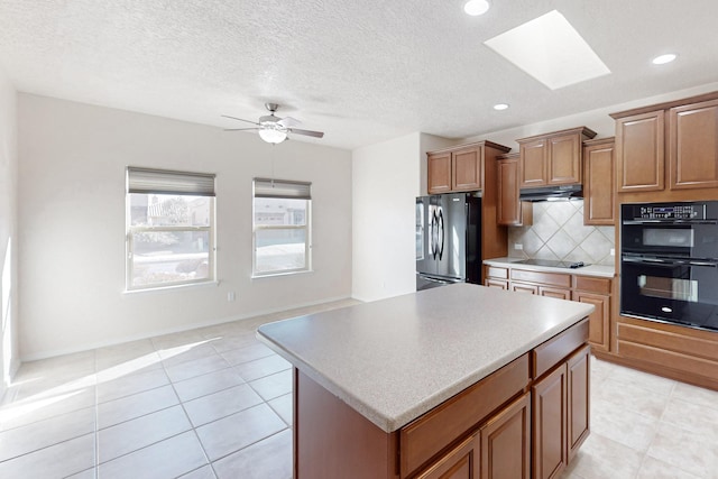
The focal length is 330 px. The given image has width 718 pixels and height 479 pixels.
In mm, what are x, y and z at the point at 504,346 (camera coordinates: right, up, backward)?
(582, -427, -1312)

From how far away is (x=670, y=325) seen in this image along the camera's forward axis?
9.42 feet

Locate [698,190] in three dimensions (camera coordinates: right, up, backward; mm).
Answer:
(2803, 408, -2707)

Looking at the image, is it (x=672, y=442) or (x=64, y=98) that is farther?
(x=64, y=98)

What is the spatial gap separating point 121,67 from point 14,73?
103 centimetres

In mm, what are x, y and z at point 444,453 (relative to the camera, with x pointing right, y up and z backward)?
(270, -674, -1030)

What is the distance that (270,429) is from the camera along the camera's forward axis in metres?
2.26

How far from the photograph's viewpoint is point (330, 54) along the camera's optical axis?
2.58 m

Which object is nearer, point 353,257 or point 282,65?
point 282,65

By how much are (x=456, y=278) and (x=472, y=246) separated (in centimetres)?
47

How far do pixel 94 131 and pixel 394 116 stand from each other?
3432 mm

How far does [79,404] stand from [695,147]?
537 centimetres

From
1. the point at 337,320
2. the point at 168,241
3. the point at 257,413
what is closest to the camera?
the point at 337,320

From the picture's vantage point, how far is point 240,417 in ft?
7.80

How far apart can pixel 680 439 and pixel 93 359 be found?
16.4 feet

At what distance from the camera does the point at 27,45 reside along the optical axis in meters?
2.47

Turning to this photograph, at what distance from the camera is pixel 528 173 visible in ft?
13.0

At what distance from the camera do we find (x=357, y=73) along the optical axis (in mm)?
2904

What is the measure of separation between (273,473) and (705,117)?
4.11 metres

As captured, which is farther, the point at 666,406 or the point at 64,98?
the point at 64,98

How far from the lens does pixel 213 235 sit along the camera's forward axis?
14.8 feet

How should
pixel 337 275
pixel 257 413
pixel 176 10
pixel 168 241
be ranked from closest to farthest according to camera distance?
pixel 176 10, pixel 257 413, pixel 168 241, pixel 337 275

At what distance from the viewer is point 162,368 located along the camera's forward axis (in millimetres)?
3168
